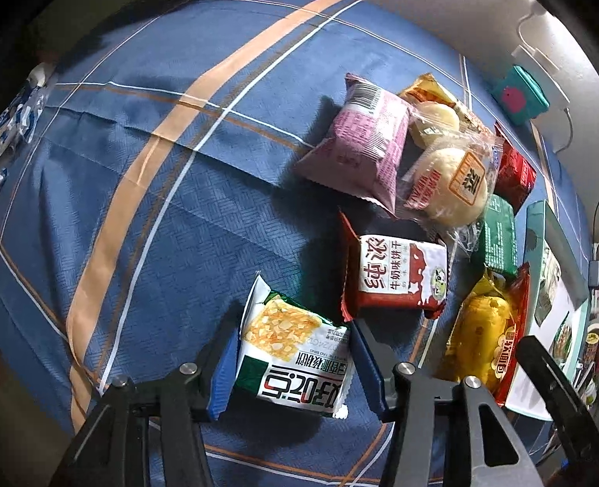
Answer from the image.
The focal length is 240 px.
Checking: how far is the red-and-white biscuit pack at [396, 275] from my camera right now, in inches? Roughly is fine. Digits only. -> 5
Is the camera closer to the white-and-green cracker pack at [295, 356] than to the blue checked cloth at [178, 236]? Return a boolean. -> true
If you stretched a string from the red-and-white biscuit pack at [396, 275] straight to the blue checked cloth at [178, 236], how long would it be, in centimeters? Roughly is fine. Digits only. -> 13
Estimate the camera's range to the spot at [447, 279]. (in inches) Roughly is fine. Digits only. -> 5
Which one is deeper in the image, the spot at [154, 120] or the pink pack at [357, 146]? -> spot at [154, 120]
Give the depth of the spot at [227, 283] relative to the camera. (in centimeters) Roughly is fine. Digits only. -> 13
